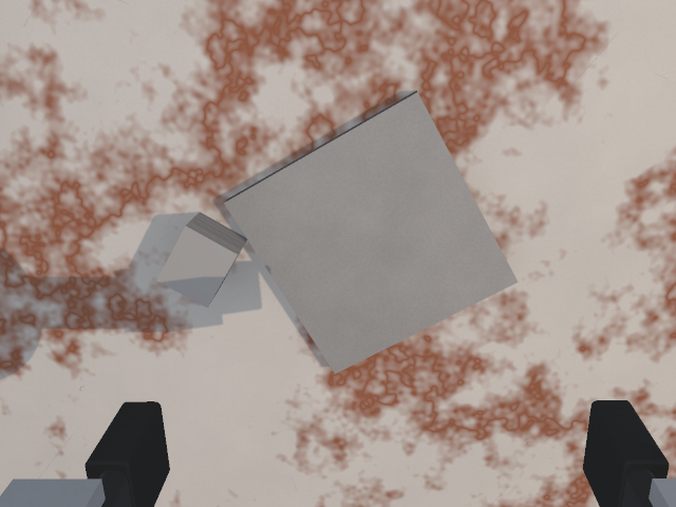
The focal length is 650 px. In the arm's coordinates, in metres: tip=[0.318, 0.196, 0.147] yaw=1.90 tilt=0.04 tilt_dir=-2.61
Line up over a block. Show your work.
Block: at (202, 259)
Spot straight below the gripper: (377, 268)
Offset right in the picture ≈ -0.060 m
Offset up in the picture ≈ 0.008 m
Picture right, in the arm's axes = (cos(yaw), sin(yaw)) = (cos(1.90), sin(1.90)) = (-0.323, 0.946)
Picture up, in the arm's axes = (-sin(yaw), cos(yaw)) = (-0.946, -0.323)
Move = offset right * picture right + offset up * picture up = -0.060 * (-0.323, 0.946) + 0.008 * (-0.946, -0.323) = (0.012, -0.059) m
New position = tip + move = (0.318, 0.196) + (0.012, -0.059) = (0.330, 0.137) m
Distance to move = sqrt(0.012^2 + (-0.059)^2) = 0.060 m
Lined up before the move (within 0.02 m)? 0.060 >= 0.02, so no
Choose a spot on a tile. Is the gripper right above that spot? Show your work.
Tile: at (373, 235)
Spot straight below the gripper: (377, 268)
Offset right in the picture ≈ -0.001 m
Offset up in the picture ≈ 0.012 m
Picture right, in the arm's axes = (cos(yaw), sin(yaw)) = (cos(1.90), sin(1.90)) = (-0.323, 0.946)
Picture up, in the arm's axes = (-sin(yaw), cos(yaw)) = (-0.946, -0.323)
Move = offset right * picture right + offset up * picture up = -0.001 * (-0.323, 0.946) + 0.012 * (-0.946, -0.323) = (-0.011, -0.005) m
New position = tip + move = (0.318, 0.196) + (-0.011, -0.005) = (0.307, 0.191) m
Distance to move = sqrt((-0.011)^2 + (-0.005)^2) = 0.012 m
Lined up (within 0.02 m)? 0.012 < 0.02, so yes
